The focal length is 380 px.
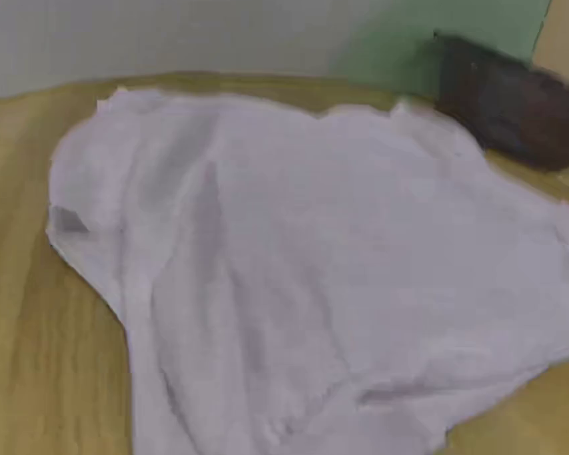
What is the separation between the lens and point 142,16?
1.790ft

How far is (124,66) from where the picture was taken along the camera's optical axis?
1.916ft

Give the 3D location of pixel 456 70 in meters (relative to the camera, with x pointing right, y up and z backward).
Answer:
(0.275, 0.281, -0.575)

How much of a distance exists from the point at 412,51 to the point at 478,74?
217mm

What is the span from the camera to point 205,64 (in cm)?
62.5

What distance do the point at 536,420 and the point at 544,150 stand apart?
503mm

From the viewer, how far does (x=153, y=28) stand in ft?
1.848

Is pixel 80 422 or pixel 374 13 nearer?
pixel 80 422

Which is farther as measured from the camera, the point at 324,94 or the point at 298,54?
the point at 298,54

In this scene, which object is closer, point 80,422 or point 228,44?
point 80,422

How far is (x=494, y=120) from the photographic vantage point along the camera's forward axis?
0.531m

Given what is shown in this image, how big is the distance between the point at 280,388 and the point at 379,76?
2.290 feet

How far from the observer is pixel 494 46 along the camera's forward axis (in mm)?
720

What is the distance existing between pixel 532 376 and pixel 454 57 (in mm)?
566

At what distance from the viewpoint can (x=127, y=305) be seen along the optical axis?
19.9cm

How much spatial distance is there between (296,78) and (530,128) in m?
0.385

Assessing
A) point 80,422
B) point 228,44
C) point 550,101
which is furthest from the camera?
point 228,44

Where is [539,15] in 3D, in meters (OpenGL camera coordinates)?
(0.549, 0.541, -0.679)

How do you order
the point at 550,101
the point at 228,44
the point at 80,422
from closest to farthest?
the point at 80,422 → the point at 550,101 → the point at 228,44

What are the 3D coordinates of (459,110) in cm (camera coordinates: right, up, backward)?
(28.6, 21.2, -58.9)

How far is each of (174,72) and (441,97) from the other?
471 millimetres

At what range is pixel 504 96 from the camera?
0.499 metres

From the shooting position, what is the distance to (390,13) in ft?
2.112
